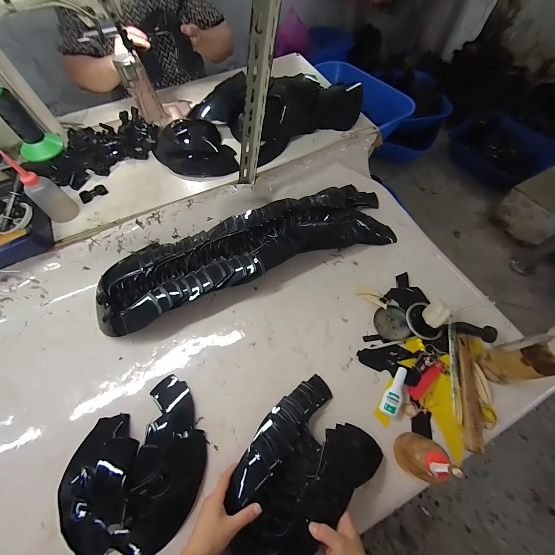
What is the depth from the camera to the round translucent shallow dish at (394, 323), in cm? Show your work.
Opposite edges: (373, 324), (407, 324)
Real size across the line of sight ≈ 7.7 cm
Size in pixels = 407 - 373 = 34 px
Focal length ≈ 260 px
Distance = focal length * real size / size in pixels = 260 * 7.7 / 34 = 58.9 cm
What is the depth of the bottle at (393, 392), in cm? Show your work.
Opposite edges: (404, 367), (386, 416)
Real size across the line of sight ≈ 10.2 cm
Size in pixels = sqrt((404 - 386)^2 + (416 - 367)^2) = 52 px
Distance = focal length * real size / size in pixels = 260 * 10.2 / 52 = 51.0 cm
